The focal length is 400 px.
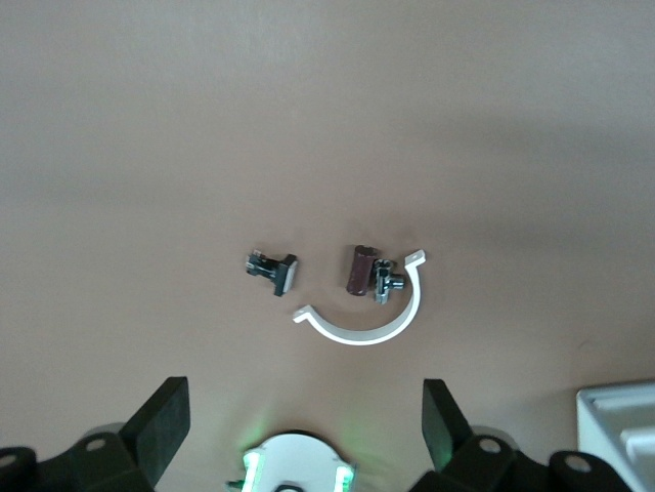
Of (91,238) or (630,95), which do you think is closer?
(630,95)

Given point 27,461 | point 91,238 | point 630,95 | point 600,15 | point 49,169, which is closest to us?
point 27,461

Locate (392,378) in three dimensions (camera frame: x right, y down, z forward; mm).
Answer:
(94, 195, 603)

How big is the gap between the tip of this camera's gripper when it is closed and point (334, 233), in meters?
0.363

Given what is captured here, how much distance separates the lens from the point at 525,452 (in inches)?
25.19

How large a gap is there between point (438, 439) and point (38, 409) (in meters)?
0.835

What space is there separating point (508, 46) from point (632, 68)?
5.15 inches

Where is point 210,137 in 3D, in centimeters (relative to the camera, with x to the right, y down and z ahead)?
(-14.7, -13.7, 48.3)

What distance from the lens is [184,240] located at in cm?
54.3

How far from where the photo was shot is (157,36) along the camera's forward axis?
44.2 cm

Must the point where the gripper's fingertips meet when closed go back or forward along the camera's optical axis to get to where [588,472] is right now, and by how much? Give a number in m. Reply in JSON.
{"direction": "back", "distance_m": 0.073}

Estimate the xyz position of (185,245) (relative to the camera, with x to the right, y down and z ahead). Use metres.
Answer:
(-0.200, -0.007, 0.545)

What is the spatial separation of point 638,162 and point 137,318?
69.5 centimetres

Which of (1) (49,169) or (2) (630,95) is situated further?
(1) (49,169)

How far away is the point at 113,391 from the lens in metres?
0.671

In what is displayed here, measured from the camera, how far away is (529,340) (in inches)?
21.83

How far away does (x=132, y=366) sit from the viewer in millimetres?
645

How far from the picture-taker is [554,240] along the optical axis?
0.493 m

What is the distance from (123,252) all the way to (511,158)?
52.5 centimetres

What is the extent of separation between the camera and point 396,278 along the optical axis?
1.708 ft

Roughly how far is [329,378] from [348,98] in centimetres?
40.7

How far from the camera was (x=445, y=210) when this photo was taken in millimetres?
491

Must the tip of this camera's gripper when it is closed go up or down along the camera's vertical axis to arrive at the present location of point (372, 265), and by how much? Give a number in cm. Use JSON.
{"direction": "up", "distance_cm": 4.2}

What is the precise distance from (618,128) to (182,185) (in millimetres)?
517

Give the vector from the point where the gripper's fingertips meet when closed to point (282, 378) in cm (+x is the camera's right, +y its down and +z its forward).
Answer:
(-6.5, 14.0, 46.0)

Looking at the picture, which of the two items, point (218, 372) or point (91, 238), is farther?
point (218, 372)

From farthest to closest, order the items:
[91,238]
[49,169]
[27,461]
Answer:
[91,238]
[49,169]
[27,461]
